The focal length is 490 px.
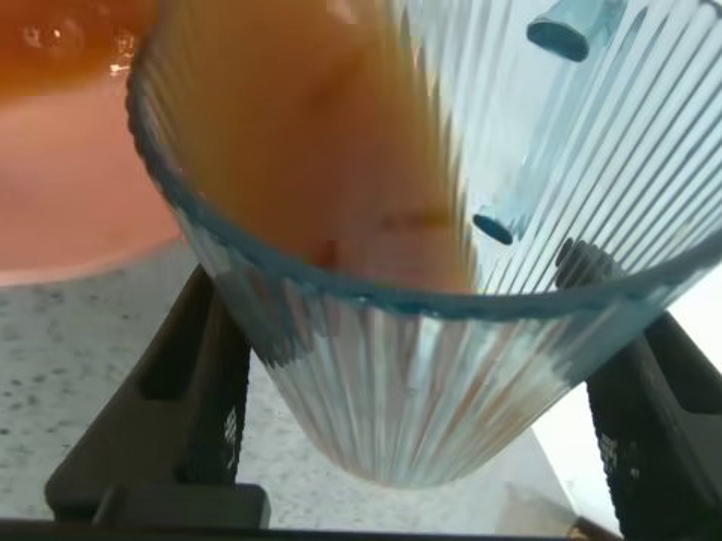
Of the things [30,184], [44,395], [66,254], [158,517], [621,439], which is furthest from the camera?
[44,395]

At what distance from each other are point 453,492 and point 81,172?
465mm

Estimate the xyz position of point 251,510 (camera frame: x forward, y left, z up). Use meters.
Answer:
(0.063, 0.014, -0.031)

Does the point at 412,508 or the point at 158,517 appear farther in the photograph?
the point at 412,508

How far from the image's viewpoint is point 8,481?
0.176m

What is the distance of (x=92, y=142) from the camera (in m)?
0.149

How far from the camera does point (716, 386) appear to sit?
0.261 ft

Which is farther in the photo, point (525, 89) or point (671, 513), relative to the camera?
point (525, 89)

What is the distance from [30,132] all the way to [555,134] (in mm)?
147

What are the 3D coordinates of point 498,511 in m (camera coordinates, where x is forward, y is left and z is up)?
(0.616, -0.177, -0.309)

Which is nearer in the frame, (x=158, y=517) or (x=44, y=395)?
(x=158, y=517)

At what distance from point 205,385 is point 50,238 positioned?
0.065 metres

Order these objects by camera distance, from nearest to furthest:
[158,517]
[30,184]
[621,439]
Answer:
[158,517], [621,439], [30,184]

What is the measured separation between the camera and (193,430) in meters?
0.074

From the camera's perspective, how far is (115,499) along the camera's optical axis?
62mm

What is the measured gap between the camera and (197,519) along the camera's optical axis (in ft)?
0.201

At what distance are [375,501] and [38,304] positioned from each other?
292 mm

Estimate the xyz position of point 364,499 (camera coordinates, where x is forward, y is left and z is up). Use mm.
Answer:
(364, -3, -172)

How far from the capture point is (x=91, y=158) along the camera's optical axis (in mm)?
144

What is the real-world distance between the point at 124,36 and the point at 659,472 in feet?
0.605

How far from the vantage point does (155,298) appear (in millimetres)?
203

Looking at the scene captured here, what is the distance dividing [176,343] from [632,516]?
8.8 cm

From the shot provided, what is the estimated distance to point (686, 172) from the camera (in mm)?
87
